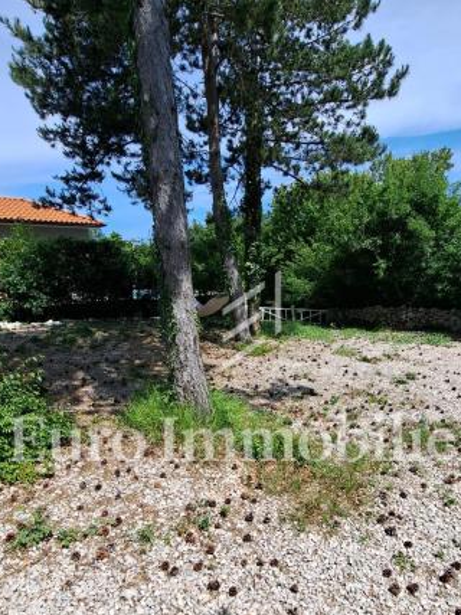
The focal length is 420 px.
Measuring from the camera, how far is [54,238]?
13.7 metres

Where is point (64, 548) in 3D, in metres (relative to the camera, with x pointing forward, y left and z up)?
(3.14, 1.31, -1.90)

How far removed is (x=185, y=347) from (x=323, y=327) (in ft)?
33.6

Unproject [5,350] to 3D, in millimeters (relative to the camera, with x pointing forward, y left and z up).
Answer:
(8526, 4454, -913)

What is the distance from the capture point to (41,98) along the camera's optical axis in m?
9.82

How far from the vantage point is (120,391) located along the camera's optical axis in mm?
6571

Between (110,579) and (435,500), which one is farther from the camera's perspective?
(435,500)

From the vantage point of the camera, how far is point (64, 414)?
5.17 metres

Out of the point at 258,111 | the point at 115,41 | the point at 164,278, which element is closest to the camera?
the point at 164,278

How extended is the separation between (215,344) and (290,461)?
659 cm

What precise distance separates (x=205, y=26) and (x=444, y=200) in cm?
819

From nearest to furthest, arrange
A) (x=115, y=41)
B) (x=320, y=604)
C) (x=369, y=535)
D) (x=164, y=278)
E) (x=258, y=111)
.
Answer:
(x=320, y=604) < (x=369, y=535) < (x=164, y=278) < (x=115, y=41) < (x=258, y=111)

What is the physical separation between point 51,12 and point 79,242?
19.7ft

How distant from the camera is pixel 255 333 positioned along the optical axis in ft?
38.4

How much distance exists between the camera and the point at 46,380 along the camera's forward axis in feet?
22.6

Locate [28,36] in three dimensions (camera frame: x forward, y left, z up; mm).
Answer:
(9449, 3986, 5269)

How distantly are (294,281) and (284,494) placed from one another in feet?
40.5

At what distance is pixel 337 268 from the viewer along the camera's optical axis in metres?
14.6

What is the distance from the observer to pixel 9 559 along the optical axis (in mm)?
3010

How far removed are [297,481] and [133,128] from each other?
8542 millimetres

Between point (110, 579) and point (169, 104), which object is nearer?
point (110, 579)

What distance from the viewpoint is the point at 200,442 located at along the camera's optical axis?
15.8 feet

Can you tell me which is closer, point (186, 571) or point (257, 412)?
point (186, 571)
